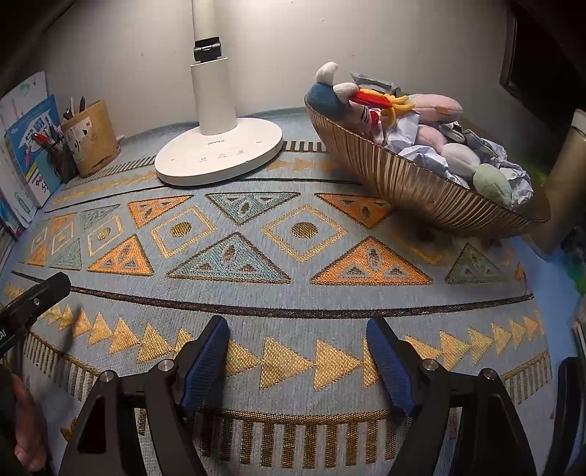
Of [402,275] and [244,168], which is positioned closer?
[402,275]

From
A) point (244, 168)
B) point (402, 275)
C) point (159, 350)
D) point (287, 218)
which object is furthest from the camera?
point (244, 168)

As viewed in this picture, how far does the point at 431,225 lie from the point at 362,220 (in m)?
0.066

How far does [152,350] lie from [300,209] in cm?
14.9

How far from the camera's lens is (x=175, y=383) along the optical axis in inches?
2.50

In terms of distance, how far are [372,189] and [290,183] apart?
0.079 metres

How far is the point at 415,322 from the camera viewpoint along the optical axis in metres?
0.122

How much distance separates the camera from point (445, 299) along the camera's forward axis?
5.14 inches

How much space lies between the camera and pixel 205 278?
140 millimetres

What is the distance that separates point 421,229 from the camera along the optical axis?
169mm

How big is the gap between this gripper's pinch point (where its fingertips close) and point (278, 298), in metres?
0.018

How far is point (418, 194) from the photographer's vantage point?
11.2cm

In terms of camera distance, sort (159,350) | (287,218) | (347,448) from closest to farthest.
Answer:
(347,448) < (159,350) < (287,218)

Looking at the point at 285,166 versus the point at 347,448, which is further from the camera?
the point at 285,166

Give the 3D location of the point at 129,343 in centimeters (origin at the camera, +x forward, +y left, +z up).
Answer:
(11.0, 10.8, -5.4)

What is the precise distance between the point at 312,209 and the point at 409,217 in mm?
86

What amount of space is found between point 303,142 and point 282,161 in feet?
0.173

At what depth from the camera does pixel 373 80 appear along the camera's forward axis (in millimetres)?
180

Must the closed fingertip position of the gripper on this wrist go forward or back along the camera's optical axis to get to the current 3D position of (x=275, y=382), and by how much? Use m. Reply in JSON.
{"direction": "back", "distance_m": 0.025}

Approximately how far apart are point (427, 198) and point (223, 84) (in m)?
0.248

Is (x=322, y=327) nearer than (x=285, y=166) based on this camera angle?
Yes

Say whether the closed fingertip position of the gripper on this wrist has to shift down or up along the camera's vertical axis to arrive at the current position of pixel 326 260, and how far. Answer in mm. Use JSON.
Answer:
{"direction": "up", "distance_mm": 35}

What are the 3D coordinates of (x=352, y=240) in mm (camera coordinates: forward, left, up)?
(160, -41, 13)

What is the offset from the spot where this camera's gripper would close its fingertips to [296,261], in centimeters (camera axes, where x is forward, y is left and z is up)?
(2.0, 0.1, 3.5)

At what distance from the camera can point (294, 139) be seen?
25.7cm

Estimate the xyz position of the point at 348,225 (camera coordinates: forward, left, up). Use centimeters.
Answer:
(16.9, -4.0, 2.6)

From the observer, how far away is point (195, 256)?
0.151 meters
